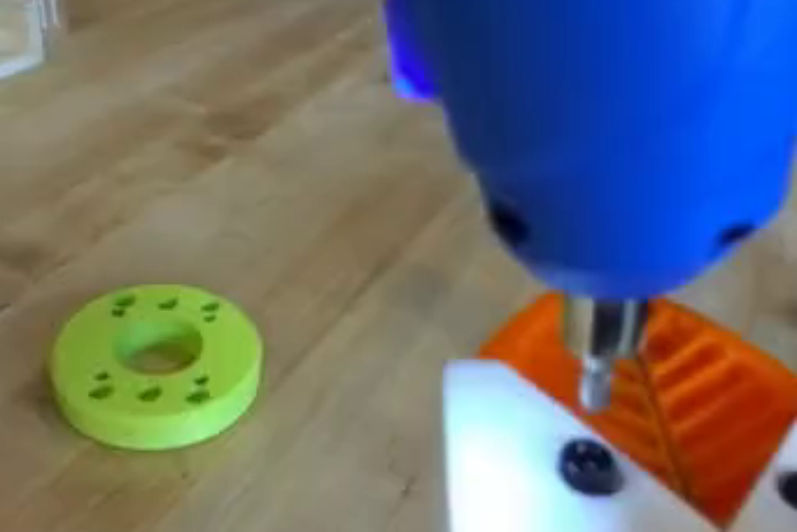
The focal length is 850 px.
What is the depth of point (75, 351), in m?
0.361
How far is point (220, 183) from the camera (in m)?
0.515
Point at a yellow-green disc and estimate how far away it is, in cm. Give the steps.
Position in the image: (154, 362)
Endpoints: (50, 367), (259, 367)
Span in the image = 259 - 50 = 209 px
True span: about 8.6 cm
Distance from the camera = focal length * true span / span in the image = 850 * 8.6 / 209 = 35.0 cm
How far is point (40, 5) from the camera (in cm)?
61.2
